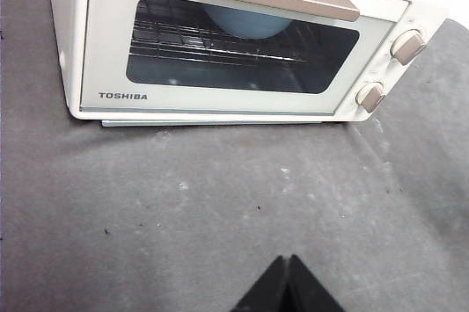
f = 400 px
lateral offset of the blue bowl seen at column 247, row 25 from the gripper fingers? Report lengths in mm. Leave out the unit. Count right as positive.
-37
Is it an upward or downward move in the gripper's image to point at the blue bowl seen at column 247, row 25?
up
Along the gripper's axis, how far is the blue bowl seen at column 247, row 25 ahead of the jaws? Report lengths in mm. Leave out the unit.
278
